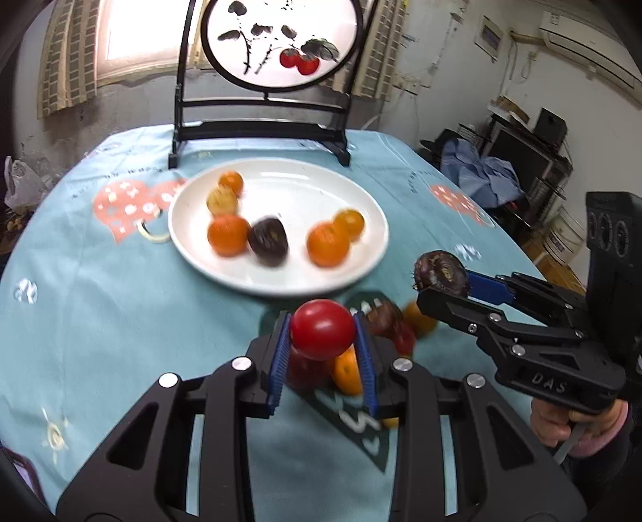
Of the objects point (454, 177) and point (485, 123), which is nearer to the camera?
point (454, 177)

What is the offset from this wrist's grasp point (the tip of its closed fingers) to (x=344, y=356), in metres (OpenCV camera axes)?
(0.017, 0.037, 0.034)

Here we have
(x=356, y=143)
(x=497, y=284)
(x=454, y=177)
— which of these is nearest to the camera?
(x=497, y=284)

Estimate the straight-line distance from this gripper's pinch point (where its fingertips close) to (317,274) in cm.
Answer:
11.6

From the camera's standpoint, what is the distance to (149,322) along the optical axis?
168mm

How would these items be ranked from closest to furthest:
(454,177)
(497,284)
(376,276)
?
(497,284) < (376,276) < (454,177)

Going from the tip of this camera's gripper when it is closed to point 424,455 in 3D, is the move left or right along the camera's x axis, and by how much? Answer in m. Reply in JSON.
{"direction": "right", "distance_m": 0.025}

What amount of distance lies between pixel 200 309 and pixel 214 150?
1.170 feet

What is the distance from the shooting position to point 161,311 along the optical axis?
0.587ft

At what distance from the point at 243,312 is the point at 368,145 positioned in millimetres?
561

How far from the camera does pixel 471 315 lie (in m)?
0.11

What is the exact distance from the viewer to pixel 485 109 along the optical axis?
1173 mm

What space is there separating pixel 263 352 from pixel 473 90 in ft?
5.78

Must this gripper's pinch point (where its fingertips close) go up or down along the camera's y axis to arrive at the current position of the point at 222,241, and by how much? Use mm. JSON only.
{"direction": "up", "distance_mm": 47}

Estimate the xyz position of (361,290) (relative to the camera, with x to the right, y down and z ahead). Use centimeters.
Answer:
(4.2, 3.6, 25.0)

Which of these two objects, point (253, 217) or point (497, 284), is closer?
point (497, 284)

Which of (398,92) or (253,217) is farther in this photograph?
(398,92)

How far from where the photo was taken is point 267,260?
226mm

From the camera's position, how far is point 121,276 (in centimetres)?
18.7

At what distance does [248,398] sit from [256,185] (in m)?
0.32

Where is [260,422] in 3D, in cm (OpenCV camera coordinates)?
(-4.3, 11.8, 14.1)

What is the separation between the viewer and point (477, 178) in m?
0.95

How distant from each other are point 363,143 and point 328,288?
0.54m

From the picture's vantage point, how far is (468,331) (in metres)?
0.11

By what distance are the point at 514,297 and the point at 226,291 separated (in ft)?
0.77

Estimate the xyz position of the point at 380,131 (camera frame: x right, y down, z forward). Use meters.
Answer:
(0.316, -0.649, 1.160)

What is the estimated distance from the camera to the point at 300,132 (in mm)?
476
